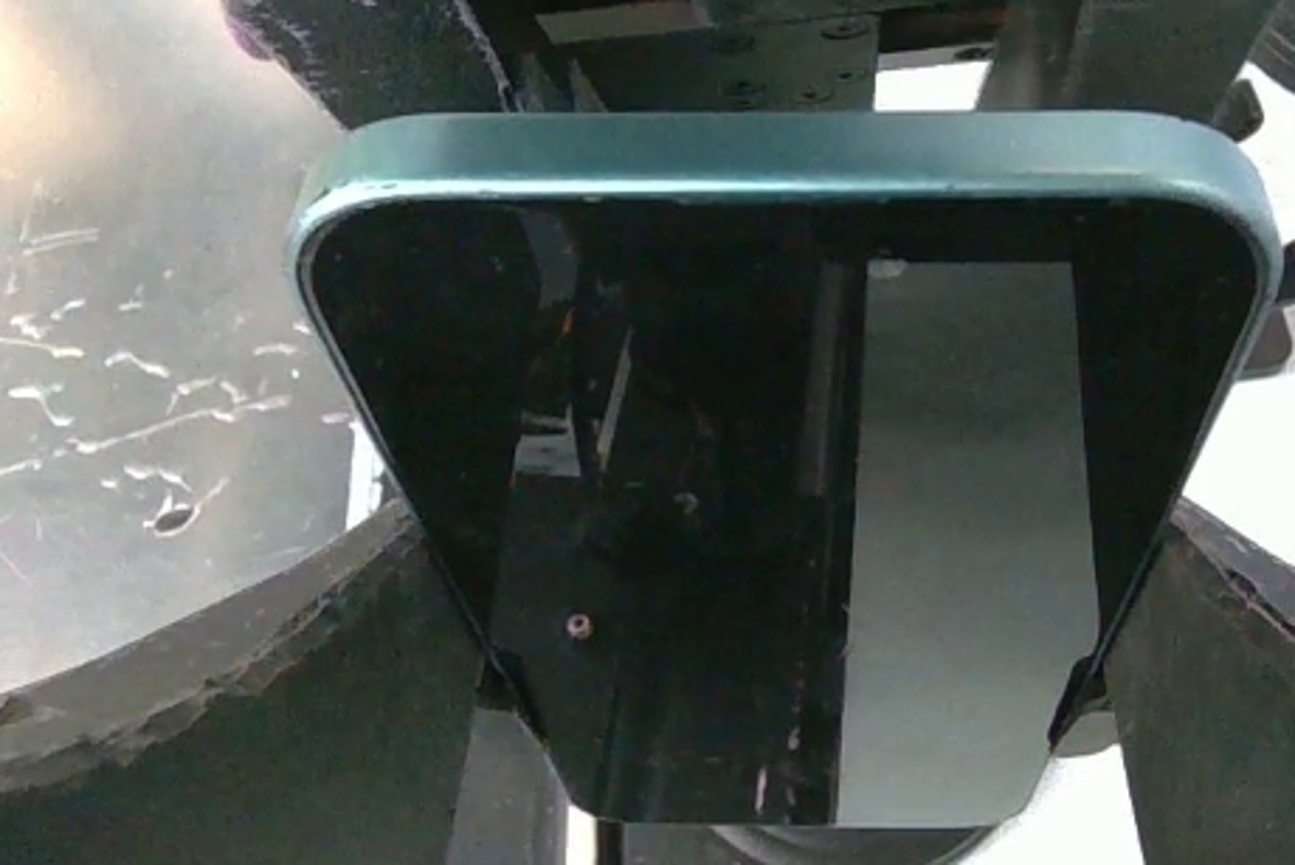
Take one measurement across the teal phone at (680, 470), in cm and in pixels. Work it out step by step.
Real size ~ 6.9 cm
Opposite edges: (392, 470), (1183, 470)
Apparent size = 1183 - 392 = 791 px
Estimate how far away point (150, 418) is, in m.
0.41
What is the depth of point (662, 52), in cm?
15.4
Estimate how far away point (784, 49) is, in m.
0.15
